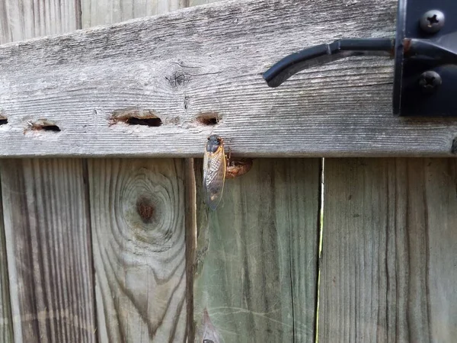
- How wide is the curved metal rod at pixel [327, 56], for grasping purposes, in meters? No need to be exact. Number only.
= 0.01
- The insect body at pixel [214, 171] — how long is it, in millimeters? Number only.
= 48
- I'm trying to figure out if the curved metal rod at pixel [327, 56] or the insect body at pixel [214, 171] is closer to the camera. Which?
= curved metal rod
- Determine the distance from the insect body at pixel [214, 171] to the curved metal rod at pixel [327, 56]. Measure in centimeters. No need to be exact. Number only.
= 11
